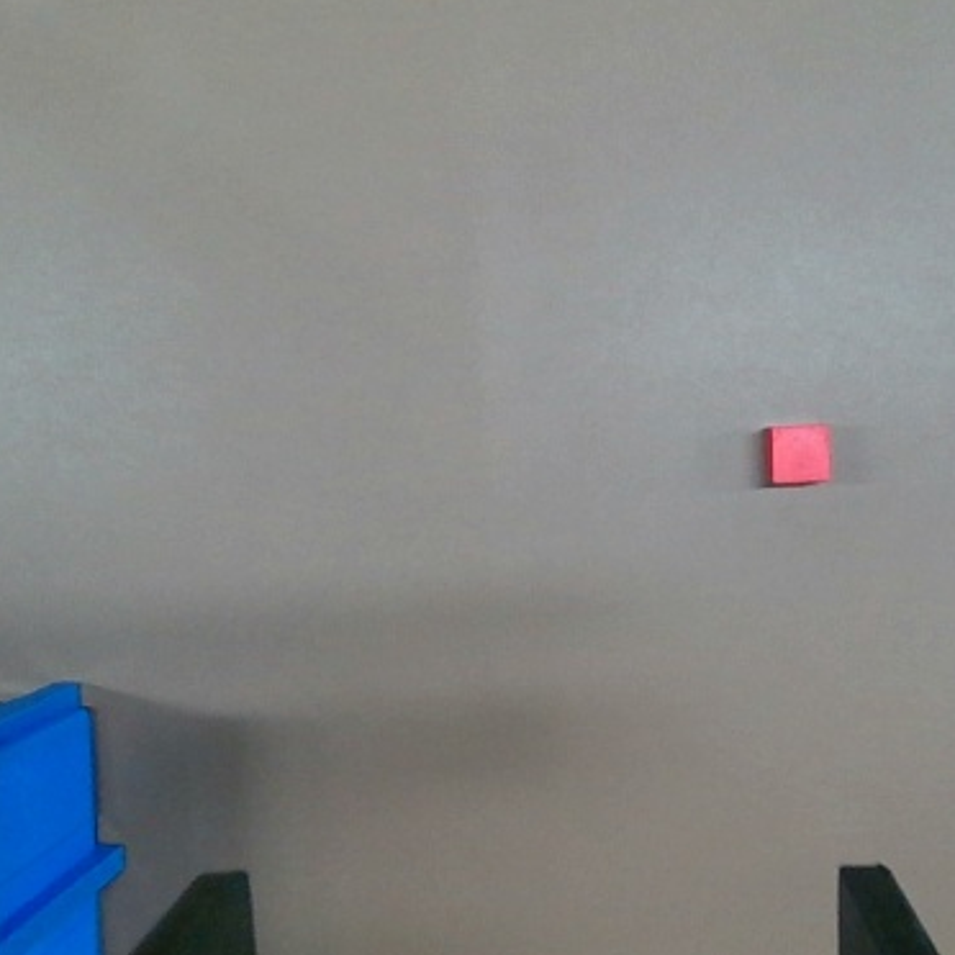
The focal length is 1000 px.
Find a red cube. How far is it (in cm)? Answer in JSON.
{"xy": [799, 450], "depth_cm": 63.2}
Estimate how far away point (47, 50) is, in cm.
64.7
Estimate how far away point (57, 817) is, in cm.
63.1
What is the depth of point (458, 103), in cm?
63.9
